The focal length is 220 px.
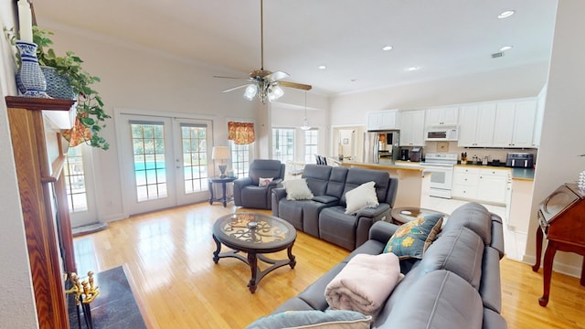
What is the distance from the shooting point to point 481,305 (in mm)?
832

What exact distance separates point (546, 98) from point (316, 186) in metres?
2.98

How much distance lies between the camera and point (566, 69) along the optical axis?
2330 mm

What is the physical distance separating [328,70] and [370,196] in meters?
3.36

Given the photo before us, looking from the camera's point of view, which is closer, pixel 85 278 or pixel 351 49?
pixel 85 278

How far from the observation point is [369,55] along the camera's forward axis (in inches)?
165

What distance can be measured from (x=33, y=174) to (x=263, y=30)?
10.3 feet

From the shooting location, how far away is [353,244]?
2.84 meters

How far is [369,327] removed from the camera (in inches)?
32.1

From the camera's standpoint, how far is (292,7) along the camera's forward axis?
2691 millimetres

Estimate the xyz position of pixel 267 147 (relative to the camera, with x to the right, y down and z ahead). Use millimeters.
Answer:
(-655, -440, 5836)

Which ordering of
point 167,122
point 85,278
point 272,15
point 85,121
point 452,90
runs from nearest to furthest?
point 85,121 → point 85,278 → point 272,15 → point 167,122 → point 452,90

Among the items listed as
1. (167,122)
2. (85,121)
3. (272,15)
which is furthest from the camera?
(167,122)

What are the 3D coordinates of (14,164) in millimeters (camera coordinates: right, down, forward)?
(-957, -2, 771)

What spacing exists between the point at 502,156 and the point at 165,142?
735cm

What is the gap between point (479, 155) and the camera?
535cm

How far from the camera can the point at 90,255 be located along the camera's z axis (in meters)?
2.80

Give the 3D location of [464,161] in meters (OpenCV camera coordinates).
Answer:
(4.17, -0.08, 5.42)

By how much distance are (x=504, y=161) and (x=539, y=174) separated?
323 cm

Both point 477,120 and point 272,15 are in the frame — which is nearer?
point 272,15

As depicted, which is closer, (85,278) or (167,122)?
(85,278)

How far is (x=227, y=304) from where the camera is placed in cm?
202

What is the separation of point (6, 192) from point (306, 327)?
1.11 meters
